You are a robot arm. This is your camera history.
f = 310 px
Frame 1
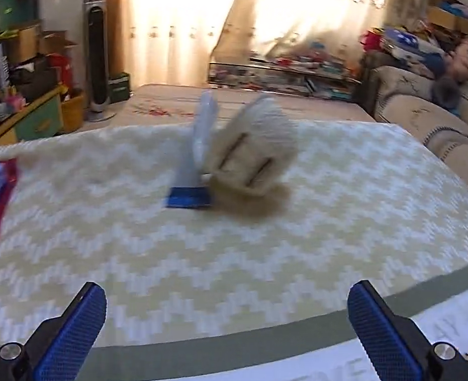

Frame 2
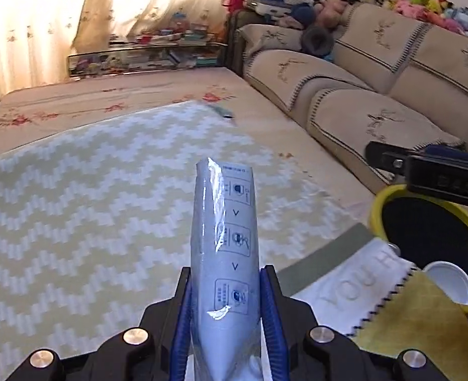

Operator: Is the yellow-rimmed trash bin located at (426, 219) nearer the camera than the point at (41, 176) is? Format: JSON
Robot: {"answer": false}
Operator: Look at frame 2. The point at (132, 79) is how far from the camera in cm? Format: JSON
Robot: {"answer_cm": 202}
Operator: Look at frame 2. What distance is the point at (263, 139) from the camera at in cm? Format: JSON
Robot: {"answer_cm": 147}
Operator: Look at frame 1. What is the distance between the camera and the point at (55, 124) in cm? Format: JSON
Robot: {"answer_cm": 170}
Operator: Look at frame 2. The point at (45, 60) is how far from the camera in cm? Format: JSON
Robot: {"answer_cm": 206}
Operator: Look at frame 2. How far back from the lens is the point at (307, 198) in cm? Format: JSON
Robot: {"answer_cm": 29}
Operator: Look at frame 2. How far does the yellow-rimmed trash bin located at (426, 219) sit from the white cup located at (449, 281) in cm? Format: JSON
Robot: {"answer_cm": 11}
